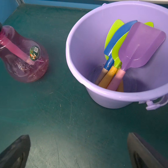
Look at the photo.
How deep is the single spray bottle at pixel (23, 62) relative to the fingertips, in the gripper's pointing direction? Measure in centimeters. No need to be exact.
25 cm
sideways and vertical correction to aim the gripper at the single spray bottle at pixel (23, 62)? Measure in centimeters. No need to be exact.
Left: 17 cm, then up: 1 cm
